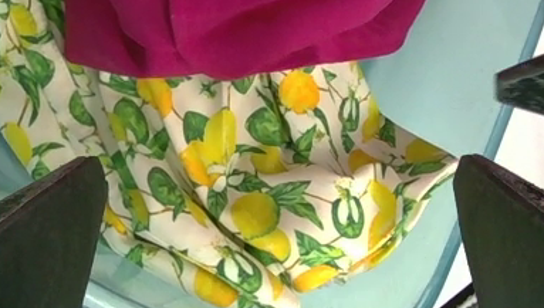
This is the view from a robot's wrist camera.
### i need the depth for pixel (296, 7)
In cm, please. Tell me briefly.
Looking through the camera, pixel (296, 7) is about 22.3 cm away.

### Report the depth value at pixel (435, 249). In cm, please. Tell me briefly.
Pixel (435, 249) lies at roughly 30.2 cm from the camera.

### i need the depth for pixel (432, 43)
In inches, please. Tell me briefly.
From the lens, pixel (432, 43) is about 14.1 in away.

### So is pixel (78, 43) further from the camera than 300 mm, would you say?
nope

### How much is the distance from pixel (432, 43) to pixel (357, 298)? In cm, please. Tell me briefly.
The 3D distance between pixel (432, 43) and pixel (357, 298) comes to 16.2 cm.

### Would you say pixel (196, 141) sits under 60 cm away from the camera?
yep

